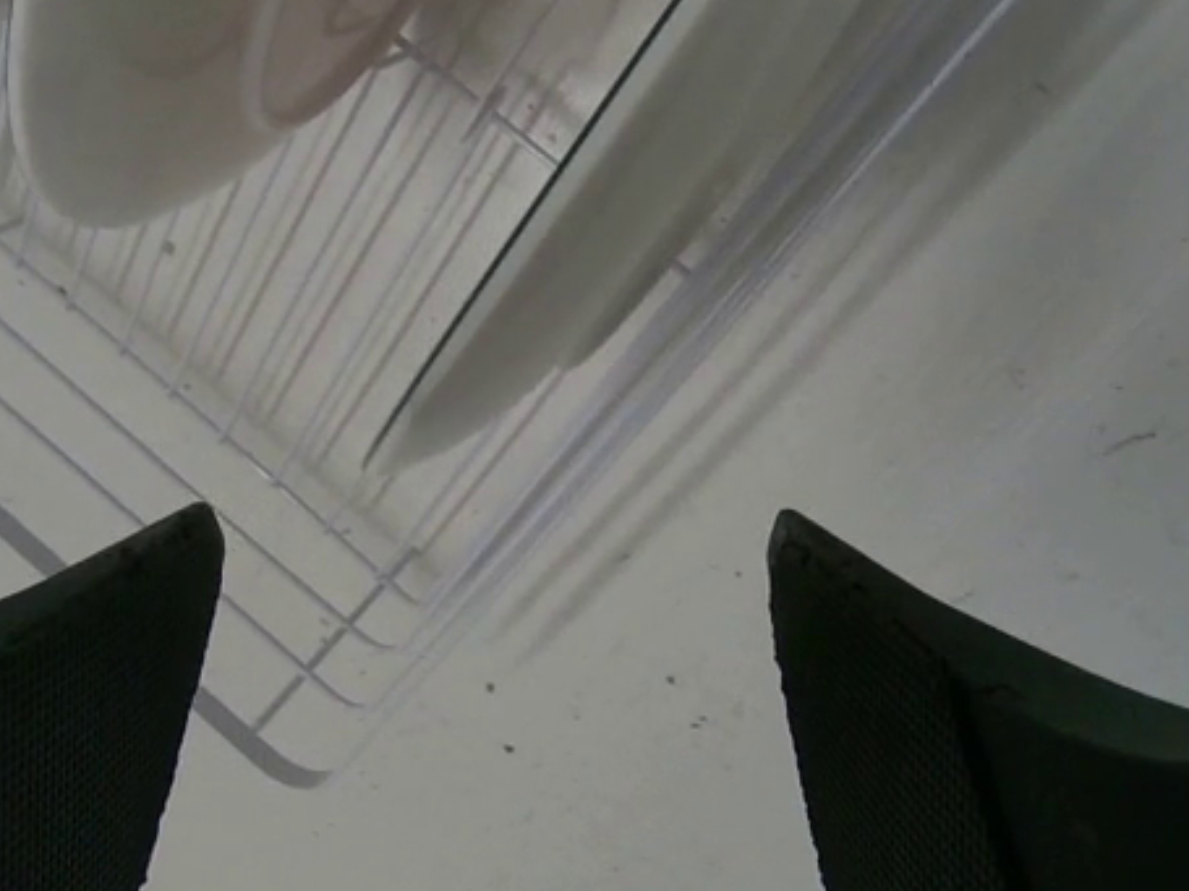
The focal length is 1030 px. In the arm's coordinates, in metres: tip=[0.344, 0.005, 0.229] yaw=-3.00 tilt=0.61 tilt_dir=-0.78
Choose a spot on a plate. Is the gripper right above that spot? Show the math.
Plate: at (725, 79)
Spot straight below the gripper: (779, 226)
Gap right in the image: about 0.020 m, ignoring height (the point only appears left of the landing spot because of the viewpoint)
Gap up in the image: about 0.061 m
Image right, in the arm's axes = (cos(yaw), sin(yaw)) = (cos(-3.00), sin(-3.00)) = (-0.990, -0.141)
Image up, in the arm's axes = (-sin(yaw), cos(yaw)) = (0.141, -0.990)
Move = gap right * image right + gap up * image up = 0.020 * (-0.990, -0.141) + 0.061 * (0.141, -0.990) = (-0.011, -0.063) m
Goal = tip + move = (0.344, 0.005) + (-0.011, -0.063) = (0.333, -0.058) m
Length of the move = sqrt((-0.011)^2 + (-0.063)^2) = 0.064 m
Lined up (within 0.02 m)? 0.064 >= 0.02, so no
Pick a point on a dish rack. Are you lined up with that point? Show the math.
Dish rack: at (218, 354)
Spot straight below the gripper: (779, 226)
Gap right in the image: about -0.238 m
Gap up in the image: about -0.079 m
Image right, in the arm's axes = (cos(yaw), sin(yaw)) = (cos(-3.00), sin(-3.00)) = (-0.990, -0.141)
Image up, in the arm's axes = (-sin(yaw), cos(yaw)) = (0.141, -0.990)
Move = gap right * image right + gap up * image up = -0.238 * (-0.990, -0.141) + (-0.079) * (0.141, -0.990) = (0.224, 0.112) m
Goal = tip + move = (0.344, 0.005) + (0.224, 0.112) = (0.568, 0.117) m
Length of the move = sqrt(0.224^2 + 0.112^2) = 0.250 m
Lined up (within 0.02 m)? 0.250 >= 0.02, so no
